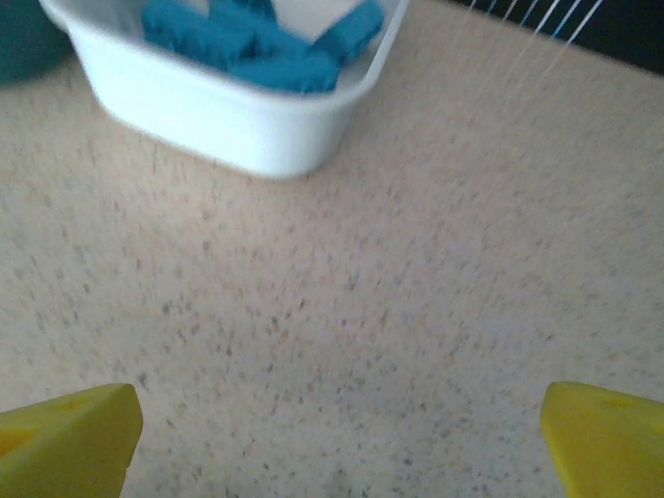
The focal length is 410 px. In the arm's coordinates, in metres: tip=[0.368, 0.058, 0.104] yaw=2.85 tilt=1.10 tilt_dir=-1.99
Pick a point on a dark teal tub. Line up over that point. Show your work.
Dark teal tub: pixel (33, 46)
Where the gripper would land: (289, 461)
Gap right in the picture ≈ -0.149 m
Gap up in the picture ≈ 0.182 m
Picture right, in the arm's axes = (cos(yaw), sin(yaw)) = (cos(2.85), sin(2.85)) = (-0.958, 0.287)
Picture up, in the arm's axes = (-sin(yaw), cos(yaw)) = (-0.287, -0.958)
Move = gap right * picture right + gap up * picture up = -0.149 * (-0.958, 0.287) + 0.182 * (-0.287, -0.958) = (0.091, -0.217) m
Goal = tip + move = (0.368, 0.058) + (0.091, -0.217) = (0.459, -0.159) m
Distance to move = sqrt(0.091^2 + (-0.217)^2) = 0.235 m
Lined up before moving (within 0.02 m)? 0.235 >= 0.02, so no
